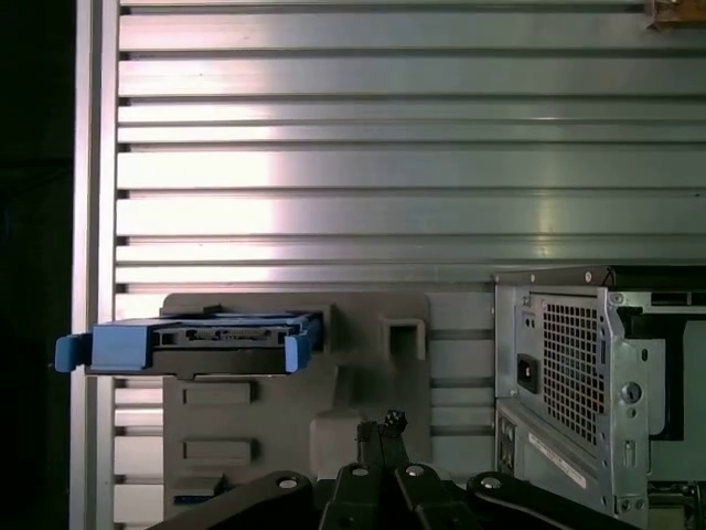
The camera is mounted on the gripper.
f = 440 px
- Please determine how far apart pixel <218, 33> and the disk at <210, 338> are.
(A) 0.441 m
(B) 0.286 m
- B
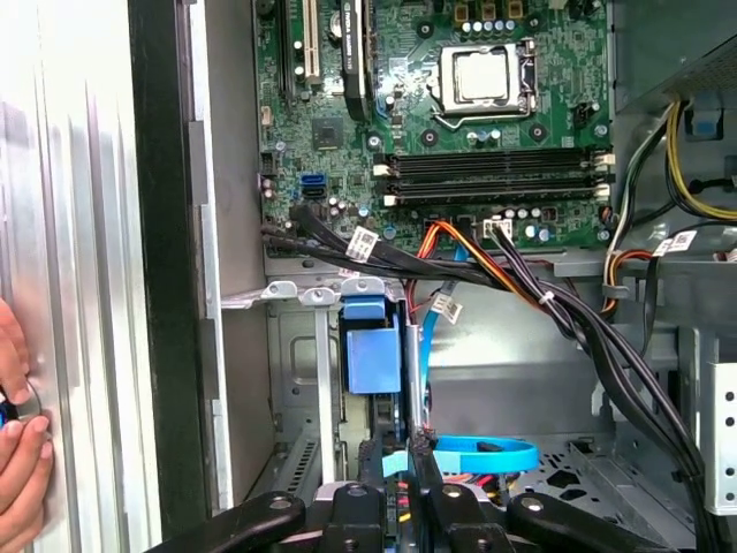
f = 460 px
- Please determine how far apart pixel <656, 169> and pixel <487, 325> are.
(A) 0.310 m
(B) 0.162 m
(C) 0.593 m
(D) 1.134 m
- B
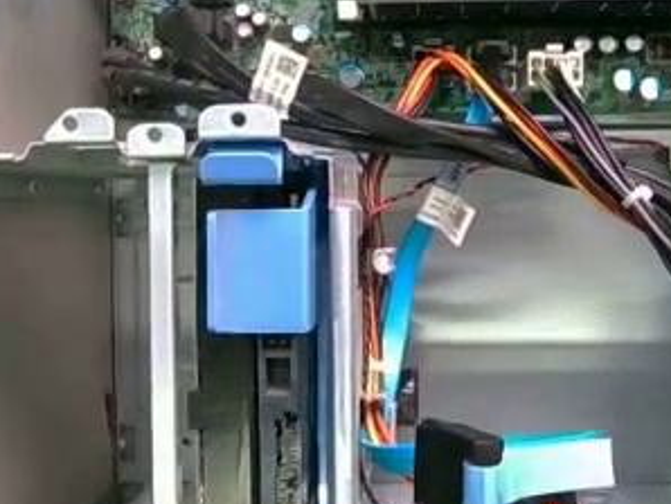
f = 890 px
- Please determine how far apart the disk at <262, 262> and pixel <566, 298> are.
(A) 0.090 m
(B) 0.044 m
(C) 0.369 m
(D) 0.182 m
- D
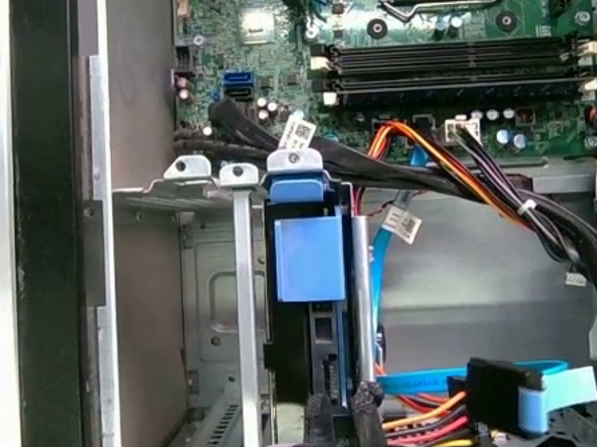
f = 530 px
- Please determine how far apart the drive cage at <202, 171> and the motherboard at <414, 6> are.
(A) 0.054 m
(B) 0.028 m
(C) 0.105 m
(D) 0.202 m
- D
